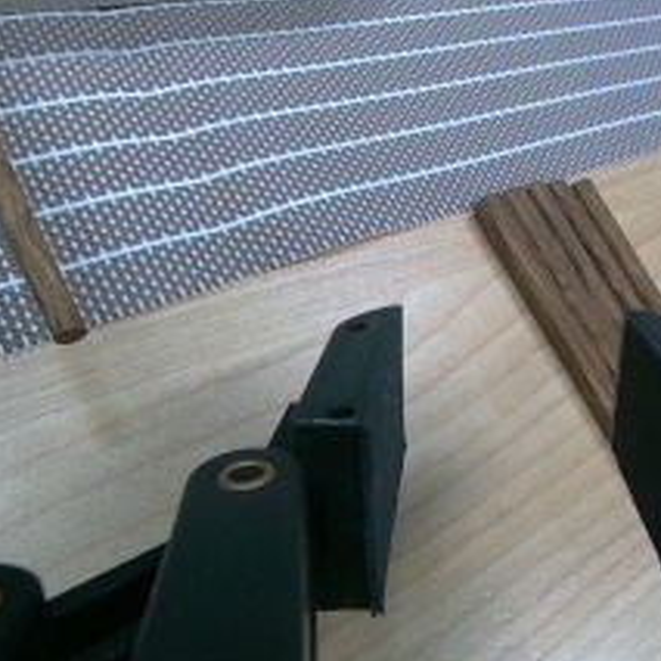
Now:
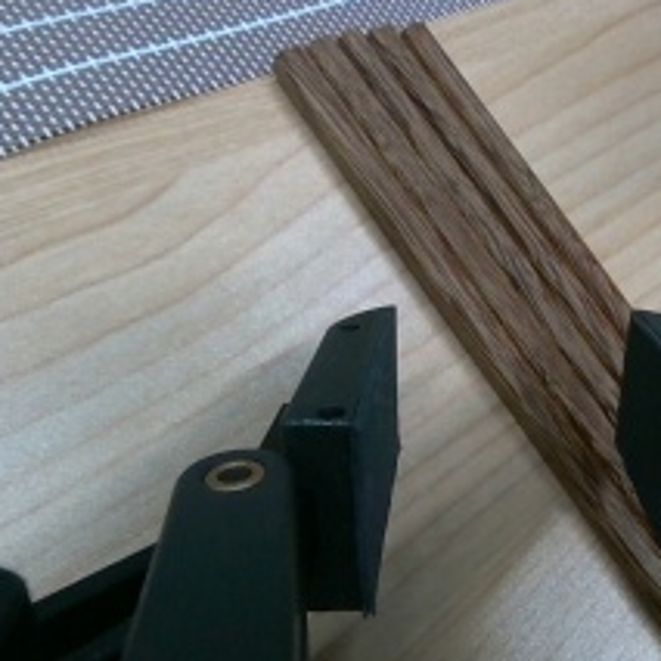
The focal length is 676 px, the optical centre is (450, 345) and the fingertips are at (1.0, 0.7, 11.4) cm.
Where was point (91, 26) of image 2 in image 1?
[337, 159]
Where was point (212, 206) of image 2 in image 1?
[429, 323]
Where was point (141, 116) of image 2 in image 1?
[375, 240]
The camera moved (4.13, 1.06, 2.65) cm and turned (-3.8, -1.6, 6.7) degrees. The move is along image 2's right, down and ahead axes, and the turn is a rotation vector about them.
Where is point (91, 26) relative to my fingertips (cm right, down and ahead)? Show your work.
In image 1: (337, 159)
Lens distortion: small
Corrected for the turn = (337, 159) rotated by (3.8, 1.6, -6.7) degrees = (330, 125)
Parallax in x = 330 - 91 = 239 px
Pixels from centre = 330 - 450 = -120 px
Depth = (focal length · move right - pixels from centre · move ahead) / parallax = (676 · 4.13 - (-120) · 2.65) / 239 = (2791.88 - (-318)) / 239 = 3109.88 / 239 = 13.0 cm
Right of the camera = (x - centre x) · depth / focal length = (91 - 450) · 13.0 / 676 = -6.9 cm
Down from the camera = (y - centre y) · depth / focal length = (26 - 345) · 13.0 / 676 = -6.1 cm
From the fingertips = (right, down, depth) - fingertips = (-6.9, -6.1, 13.0) - (1.0, 0.7, 11.4) = (-7.9, -6.8, 1.6) cm
If I closed now, would that point be between the fingertips? no
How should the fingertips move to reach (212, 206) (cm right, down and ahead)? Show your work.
In image 1: (429, 323)
Lens distortion: small
Corrected for the turn = (429, 323) rotated by (3.8, 1.6, -6.7) degrees = (443, 280)
Parallax in x = 443 - 212 = 231 px
Pixels from centre = 443 - 450 = -7 px
Depth = (focal length · move right - pixels from centre · move ahead) / parallax = (676 · 4.13 - (-7) · 2.65) / 231 = (2791.88 - (-18.55)) / 231 = 2810.43 / 231 = 12.2 cm
Right of the camera = (x - centre x) · depth / focal length = (212 - 450) · 12.2 / 676 = -4.3 cm
Down from the camera = (y - centre y) · depth / focal length = (206 - 345) · 12.2 / 676 = -2.5 cm
From the fingertips = (right, down, depth) - fingertips = (-4.3, -2.5, 12.2) - (1.0, 0.7, 11.4) = (-5.3, -3.2, 0.8) cm
If I closed now, would that point be between the fingertips? no
